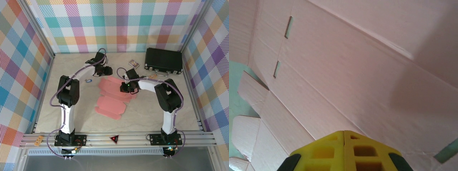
How far away from the viewer does the paper box at pixel (347, 71) sit? Approximately 102 millimetres
Work out how far the spot at (306, 70) is from the camera's viewpoint. Approximately 123 millimetres
In terms of distance to the camera, which is greater: the spot at (408, 52) or the spot at (280, 152)? The spot at (280, 152)
I'm checking: the spot at (286, 148) further than 200 millimetres from the camera? True or false? False
In terms of distance from the camera, does the spot at (323, 154) exceed the spot at (328, 46)? True or false? False
How long would a straight line from the spot at (408, 52) to the paper box at pixel (347, 71) be? Approximately 41 millimetres
